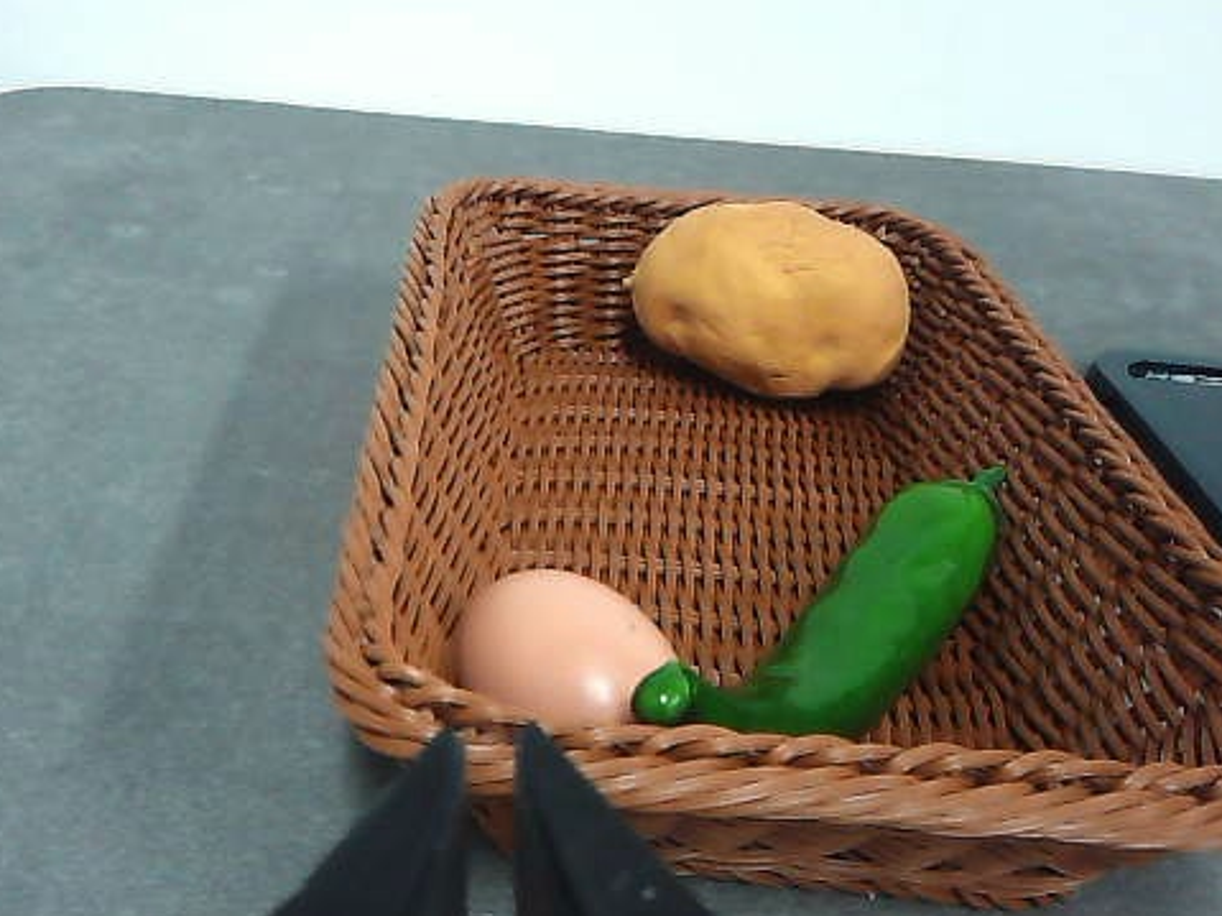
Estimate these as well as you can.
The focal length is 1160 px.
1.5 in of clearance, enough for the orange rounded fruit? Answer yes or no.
No.

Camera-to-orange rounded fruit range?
14.8 in.

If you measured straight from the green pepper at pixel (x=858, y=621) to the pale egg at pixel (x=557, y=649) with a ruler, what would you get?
3.1 in.

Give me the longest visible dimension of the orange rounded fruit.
3.6 in.

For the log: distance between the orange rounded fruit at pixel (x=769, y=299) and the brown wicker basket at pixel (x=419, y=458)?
6.1 in.

